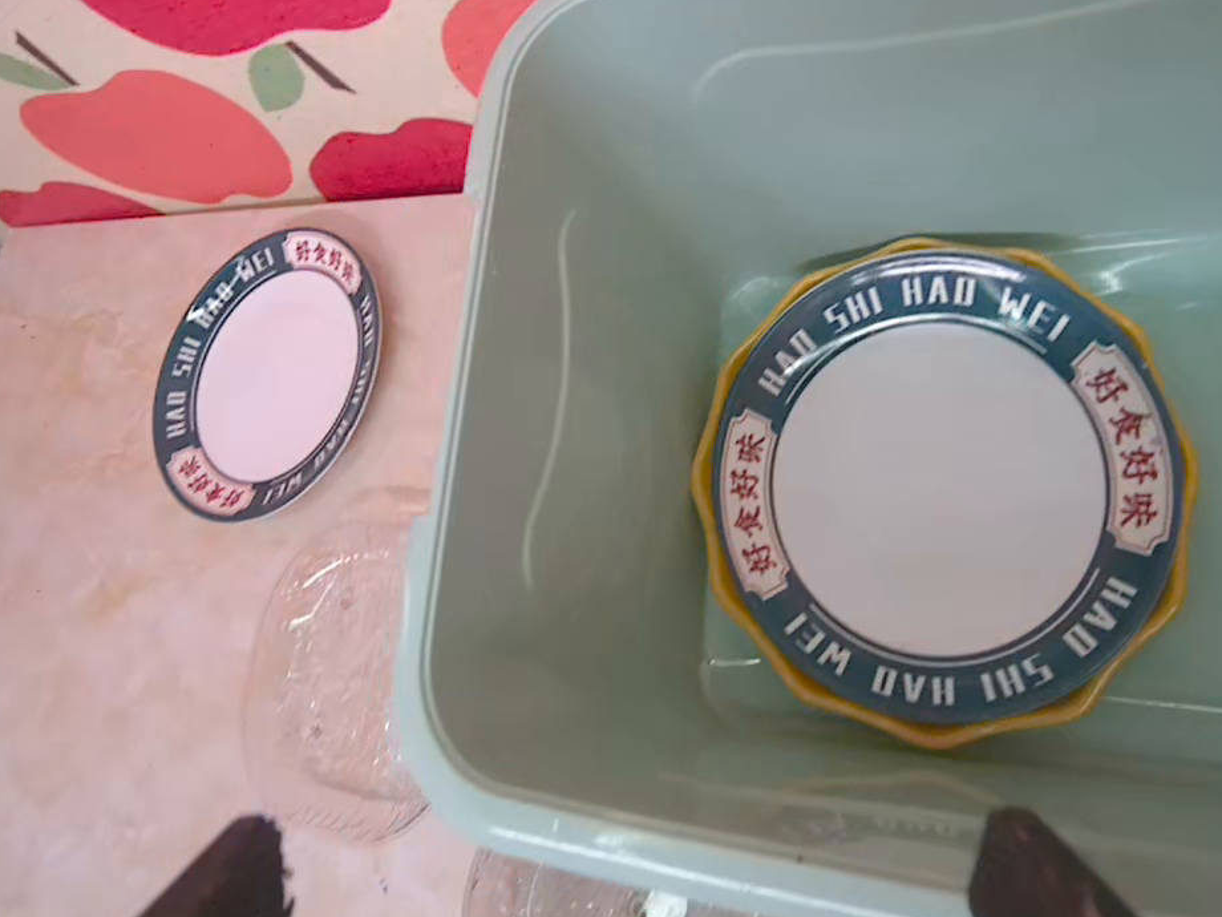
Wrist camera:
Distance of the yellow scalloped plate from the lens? 0.384 meters
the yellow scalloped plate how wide 0.189 meters
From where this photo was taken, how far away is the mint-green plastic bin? 0.332 meters
